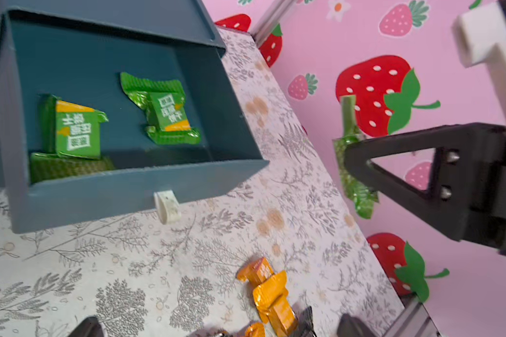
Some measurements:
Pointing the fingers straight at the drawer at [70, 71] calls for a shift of 12.6 cm to the left and 1.6 cm up.
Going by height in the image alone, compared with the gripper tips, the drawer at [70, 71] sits higher.
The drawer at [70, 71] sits 26.6 cm from the camera.
